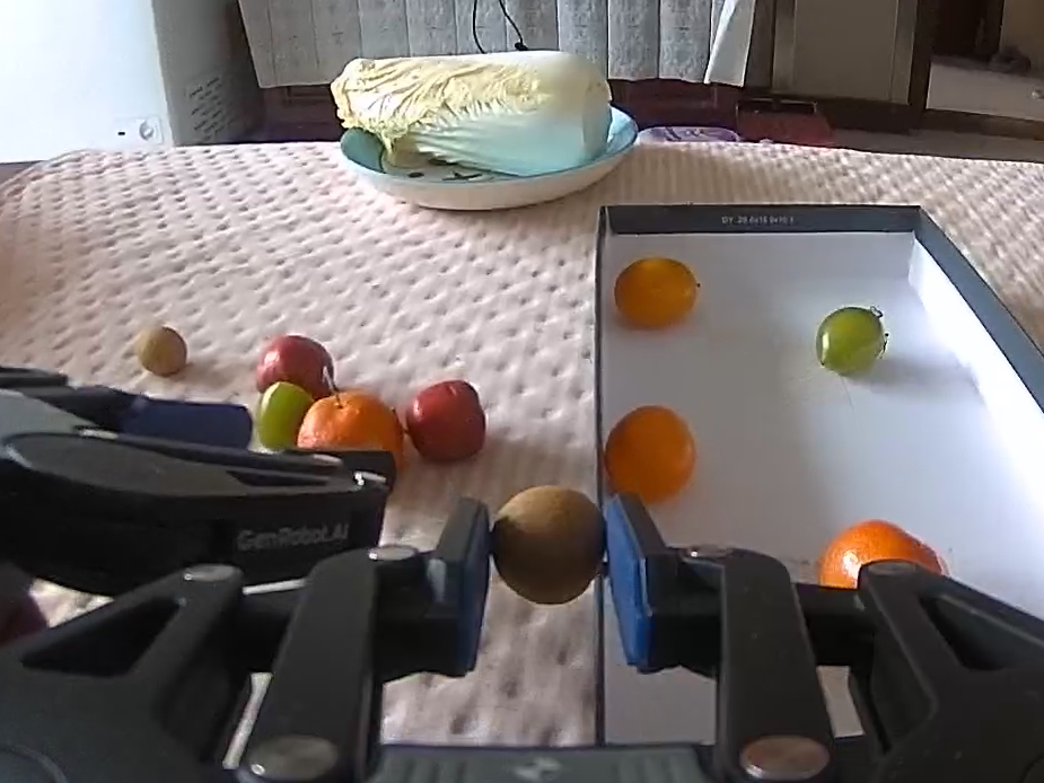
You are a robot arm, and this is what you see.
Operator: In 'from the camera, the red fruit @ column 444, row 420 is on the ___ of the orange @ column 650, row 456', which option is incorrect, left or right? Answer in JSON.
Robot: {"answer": "right"}
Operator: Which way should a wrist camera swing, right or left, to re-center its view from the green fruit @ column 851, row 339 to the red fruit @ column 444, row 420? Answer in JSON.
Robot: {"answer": "left"}
